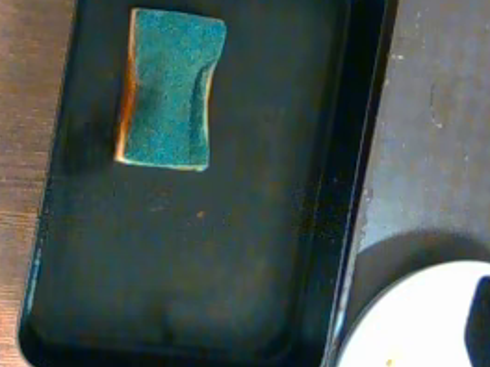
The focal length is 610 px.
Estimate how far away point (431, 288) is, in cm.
42.2
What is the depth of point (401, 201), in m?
0.426
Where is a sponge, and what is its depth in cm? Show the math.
Position in the image: (175, 37)
Edges: (162, 166), (179, 13)
Apparent size = √((179 − 162)² + (166 − 13)²) = 154 px
Actual size ≈ 9.3 cm
Distance from the camera = focal length × actual size ÷ apparent size = 610 × 9.3 ÷ 154 = 36.8 cm
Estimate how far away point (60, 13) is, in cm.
37.6
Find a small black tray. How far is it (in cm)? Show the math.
Position in the image: (192, 258)
Edges: (57, 132), (358, 185)
Apparent size = √((358 − 57)² + (185 − 132)²) = 306 px
Actual size ≈ 19.8 cm
Distance from the camera = focal length × actual size ÷ apparent size = 610 × 19.8 ÷ 306 = 39.5 cm
